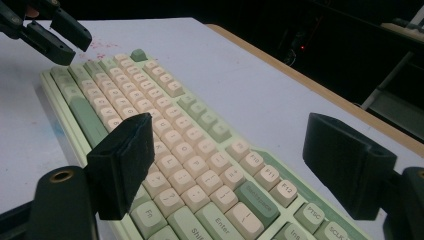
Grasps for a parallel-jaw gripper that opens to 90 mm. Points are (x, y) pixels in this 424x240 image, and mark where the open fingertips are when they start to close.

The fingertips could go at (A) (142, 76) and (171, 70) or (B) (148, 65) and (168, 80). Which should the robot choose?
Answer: A

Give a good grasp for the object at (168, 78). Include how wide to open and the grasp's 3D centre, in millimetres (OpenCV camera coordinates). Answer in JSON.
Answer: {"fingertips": [[141, 80], [180, 74]], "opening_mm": 56, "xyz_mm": [-65, -56, 288]}

